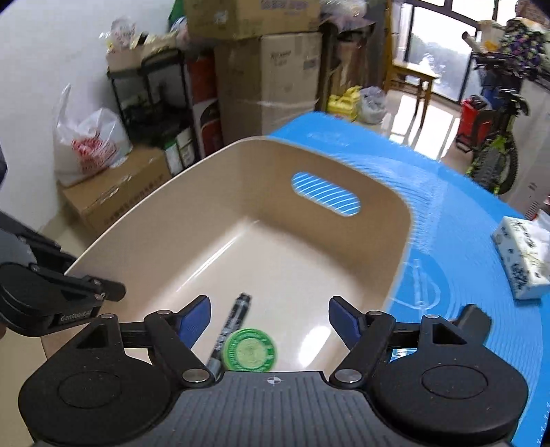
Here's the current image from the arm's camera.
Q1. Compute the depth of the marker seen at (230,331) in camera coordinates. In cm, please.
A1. 23.8

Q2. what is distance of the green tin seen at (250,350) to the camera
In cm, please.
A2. 21.1

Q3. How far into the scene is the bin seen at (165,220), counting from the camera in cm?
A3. 23.5

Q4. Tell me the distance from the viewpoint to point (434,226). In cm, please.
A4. 35.1

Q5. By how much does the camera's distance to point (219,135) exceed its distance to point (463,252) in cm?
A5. 84.7

